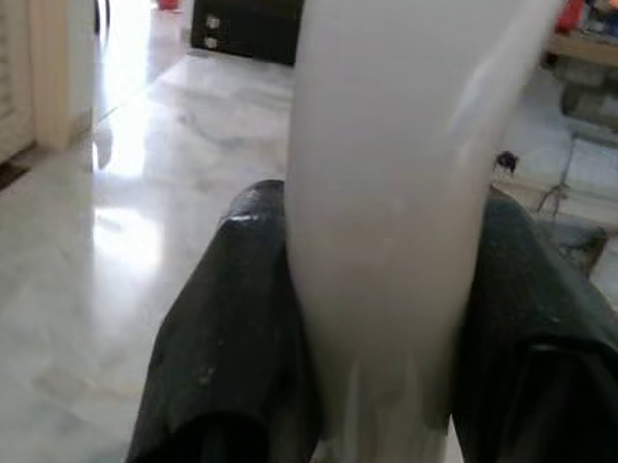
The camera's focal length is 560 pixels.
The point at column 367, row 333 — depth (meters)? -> 0.064 metres.
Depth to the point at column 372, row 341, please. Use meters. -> 0.064 metres.
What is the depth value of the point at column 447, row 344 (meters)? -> 0.067 metres.
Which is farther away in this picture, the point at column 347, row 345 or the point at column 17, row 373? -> The point at column 17, row 373.
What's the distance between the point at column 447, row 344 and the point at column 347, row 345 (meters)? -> 0.012 metres.
